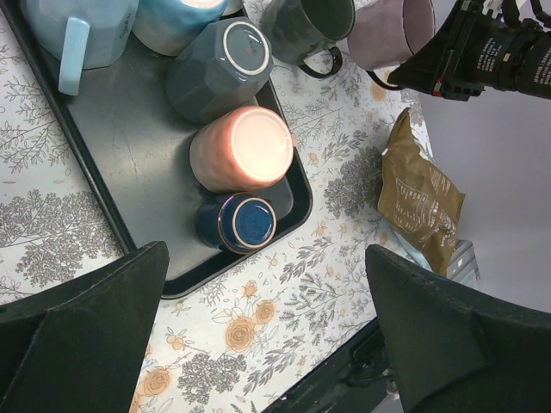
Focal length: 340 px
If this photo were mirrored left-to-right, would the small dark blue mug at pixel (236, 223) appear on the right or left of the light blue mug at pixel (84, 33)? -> left
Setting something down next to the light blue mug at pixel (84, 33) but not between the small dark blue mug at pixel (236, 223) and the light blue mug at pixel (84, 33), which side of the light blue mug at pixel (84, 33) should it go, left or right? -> left
